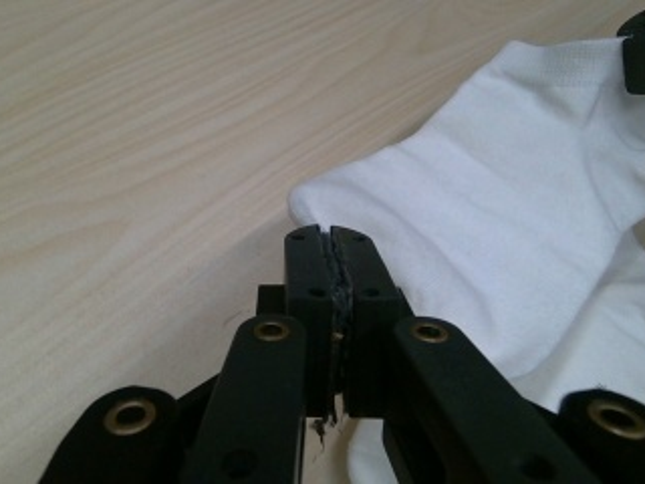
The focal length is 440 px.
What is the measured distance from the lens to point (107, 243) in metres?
0.165

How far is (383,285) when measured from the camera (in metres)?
0.084

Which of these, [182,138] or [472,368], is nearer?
[472,368]

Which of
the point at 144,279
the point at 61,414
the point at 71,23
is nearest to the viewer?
the point at 61,414

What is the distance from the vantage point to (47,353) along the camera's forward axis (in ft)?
0.459

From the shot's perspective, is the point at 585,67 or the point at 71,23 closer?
the point at 585,67

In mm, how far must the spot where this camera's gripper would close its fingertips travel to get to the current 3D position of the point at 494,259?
54

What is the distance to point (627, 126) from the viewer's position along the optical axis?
175 mm

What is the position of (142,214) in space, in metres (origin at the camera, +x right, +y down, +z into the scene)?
(-0.074, -0.011, 0.175)

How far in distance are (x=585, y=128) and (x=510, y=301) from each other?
8.3 centimetres

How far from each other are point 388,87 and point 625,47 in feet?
0.364

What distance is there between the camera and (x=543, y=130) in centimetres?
16.8

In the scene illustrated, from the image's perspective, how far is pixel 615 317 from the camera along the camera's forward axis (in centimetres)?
19.2

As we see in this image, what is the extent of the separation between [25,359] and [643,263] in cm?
26.1

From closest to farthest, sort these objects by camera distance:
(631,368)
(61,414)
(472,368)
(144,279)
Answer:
(472,368)
(61,414)
(144,279)
(631,368)

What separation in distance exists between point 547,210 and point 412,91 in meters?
0.125

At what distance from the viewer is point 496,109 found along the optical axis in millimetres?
172

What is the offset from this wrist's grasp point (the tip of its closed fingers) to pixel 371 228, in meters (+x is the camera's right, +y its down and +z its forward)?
(0.013, -0.011, 0.015)

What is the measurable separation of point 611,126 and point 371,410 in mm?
152

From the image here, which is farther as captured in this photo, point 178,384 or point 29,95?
point 29,95

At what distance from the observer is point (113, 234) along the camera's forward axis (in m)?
0.167

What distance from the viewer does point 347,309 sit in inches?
3.33

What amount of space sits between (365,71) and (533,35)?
138 mm

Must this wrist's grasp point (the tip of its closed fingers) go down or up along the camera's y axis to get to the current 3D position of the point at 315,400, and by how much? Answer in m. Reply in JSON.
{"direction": "down", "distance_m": 0.021}

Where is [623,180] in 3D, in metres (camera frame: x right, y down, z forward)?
(0.109, -0.023, 0.168)

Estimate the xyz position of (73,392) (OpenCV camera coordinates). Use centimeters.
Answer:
(-8.1, 4.9, 13.6)

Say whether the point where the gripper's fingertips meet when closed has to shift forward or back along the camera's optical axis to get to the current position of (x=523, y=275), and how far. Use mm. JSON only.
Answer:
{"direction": "forward", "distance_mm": 18}
